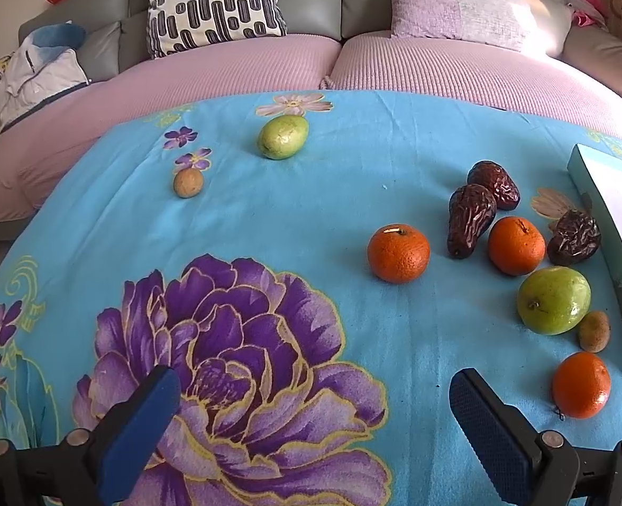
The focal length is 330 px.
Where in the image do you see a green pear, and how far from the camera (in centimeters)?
(553,300), 13.4 centimeters

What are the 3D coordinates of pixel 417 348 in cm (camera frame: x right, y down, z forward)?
(5.4, 4.8, 15.4)

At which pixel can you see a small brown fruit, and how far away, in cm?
(188, 183), 24.9 cm

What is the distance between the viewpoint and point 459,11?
21.42 inches

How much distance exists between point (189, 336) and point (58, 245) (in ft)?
0.598

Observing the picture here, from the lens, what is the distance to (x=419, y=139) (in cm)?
28.9

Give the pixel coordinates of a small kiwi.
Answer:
(594, 332)

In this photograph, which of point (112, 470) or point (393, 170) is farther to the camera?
point (393, 170)

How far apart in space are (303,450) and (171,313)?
11.0cm

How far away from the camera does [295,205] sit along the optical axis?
23.8cm

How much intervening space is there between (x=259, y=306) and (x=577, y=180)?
0.999 feet

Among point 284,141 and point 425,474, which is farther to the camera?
point 284,141

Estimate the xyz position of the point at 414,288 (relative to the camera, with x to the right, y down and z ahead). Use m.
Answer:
(0.059, 0.020, 0.179)

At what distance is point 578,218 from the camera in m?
0.174

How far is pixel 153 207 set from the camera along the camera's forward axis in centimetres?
25.2

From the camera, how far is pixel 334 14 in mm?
766

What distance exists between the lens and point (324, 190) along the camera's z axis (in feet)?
0.811

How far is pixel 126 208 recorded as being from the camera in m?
0.253

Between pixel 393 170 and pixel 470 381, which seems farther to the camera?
pixel 393 170

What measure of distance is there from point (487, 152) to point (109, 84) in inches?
34.32

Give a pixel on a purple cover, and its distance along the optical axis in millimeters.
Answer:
[254,75], 482 millimeters
